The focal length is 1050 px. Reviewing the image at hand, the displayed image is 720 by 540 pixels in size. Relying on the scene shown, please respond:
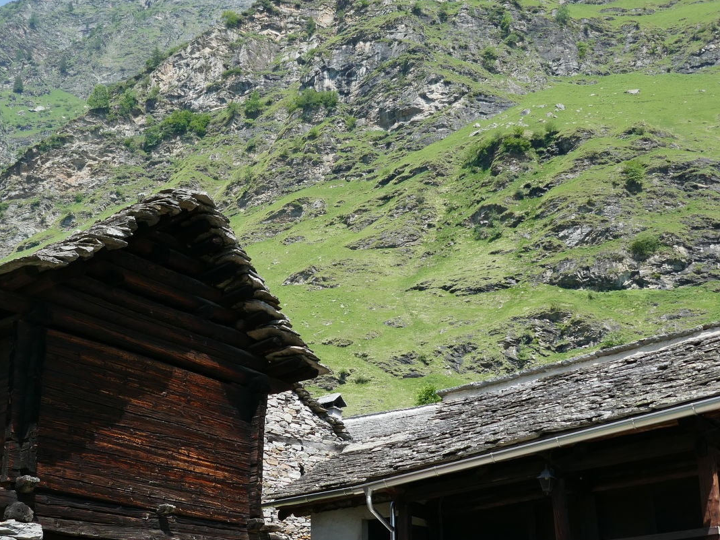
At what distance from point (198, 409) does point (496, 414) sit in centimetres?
644

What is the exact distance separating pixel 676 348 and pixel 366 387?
183ft

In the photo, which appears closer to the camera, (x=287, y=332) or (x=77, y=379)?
(x=77, y=379)

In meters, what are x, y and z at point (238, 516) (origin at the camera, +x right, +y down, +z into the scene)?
(-2.50, 5.07, 21.28)

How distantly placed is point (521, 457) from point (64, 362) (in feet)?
29.0

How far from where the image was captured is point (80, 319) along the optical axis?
745 inches

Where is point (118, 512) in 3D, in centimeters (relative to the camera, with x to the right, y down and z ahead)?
(-441, 442, 1877)

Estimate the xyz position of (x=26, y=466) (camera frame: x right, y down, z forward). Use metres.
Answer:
(-5.59, 3.29, 17.21)

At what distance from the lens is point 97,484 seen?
1849 centimetres

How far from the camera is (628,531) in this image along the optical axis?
824 inches

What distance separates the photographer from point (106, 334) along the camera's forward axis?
19359mm

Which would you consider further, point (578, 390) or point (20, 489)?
point (578, 390)

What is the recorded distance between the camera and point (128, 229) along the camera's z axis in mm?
18709

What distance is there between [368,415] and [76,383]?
23.5m

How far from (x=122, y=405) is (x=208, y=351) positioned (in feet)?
8.77

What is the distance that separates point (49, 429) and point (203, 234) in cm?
541

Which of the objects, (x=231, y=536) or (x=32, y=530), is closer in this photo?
(x=32, y=530)

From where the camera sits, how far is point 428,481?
72.1 ft

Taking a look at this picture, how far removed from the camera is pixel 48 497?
17.7 metres

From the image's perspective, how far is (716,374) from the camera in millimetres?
18955

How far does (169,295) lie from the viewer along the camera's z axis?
20.9 m
